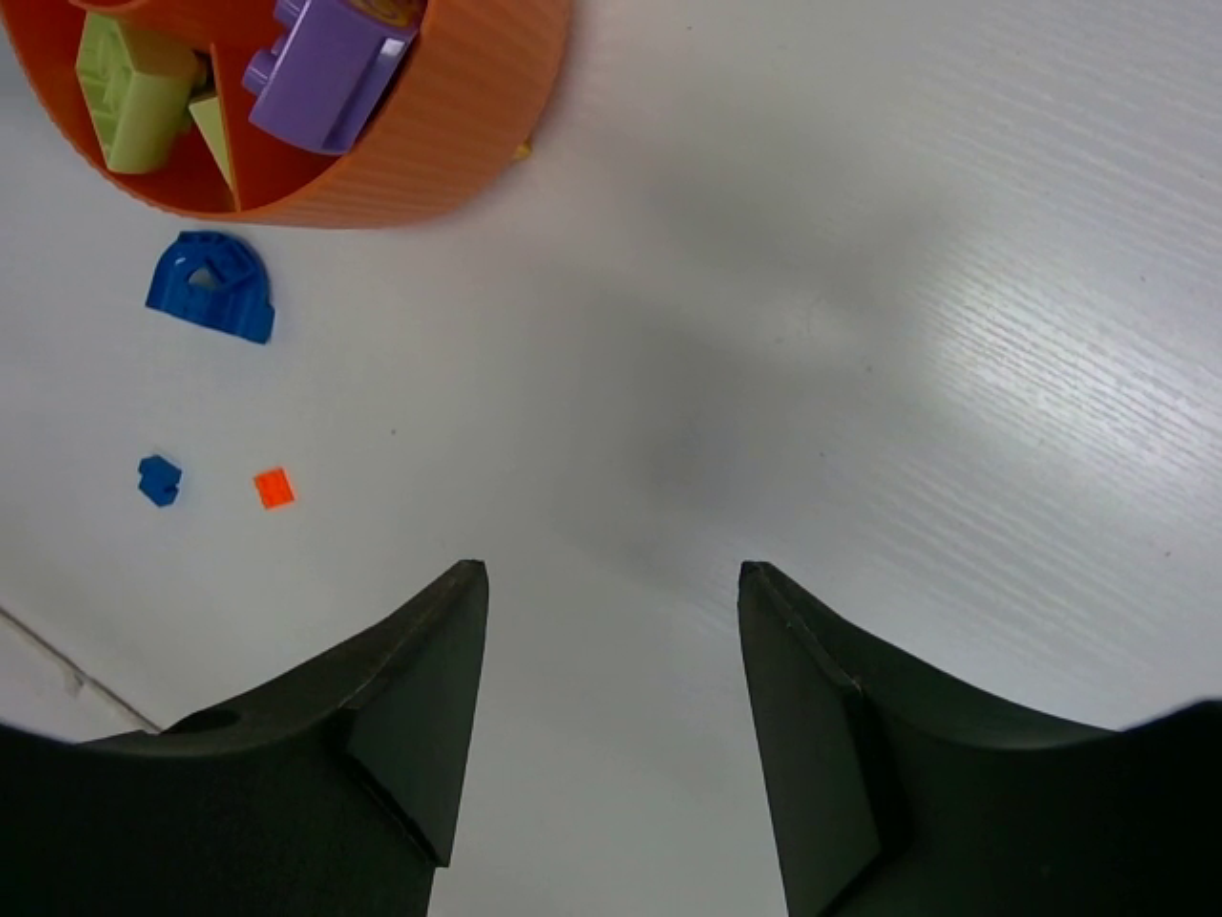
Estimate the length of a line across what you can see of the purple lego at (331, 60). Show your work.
True size ≈ 2.3 cm
Edge pixels: (279, 38), (386, 85)
Size in pixels = √((386 − 279)² + (85 − 38)²) = 117 px
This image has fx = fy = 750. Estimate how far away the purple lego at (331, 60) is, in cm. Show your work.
Depth = focal length × true size ÷ size in pixels = 750 × 2.3 ÷ 117 = 14.7 cm
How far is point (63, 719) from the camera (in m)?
0.417
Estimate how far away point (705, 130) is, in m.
0.246
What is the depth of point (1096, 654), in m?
0.242
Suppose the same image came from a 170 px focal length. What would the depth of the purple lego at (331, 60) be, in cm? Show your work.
Depth = focal length × true size ÷ size in pixels = 170 × 2.3 ÷ 117 = 3.3 cm
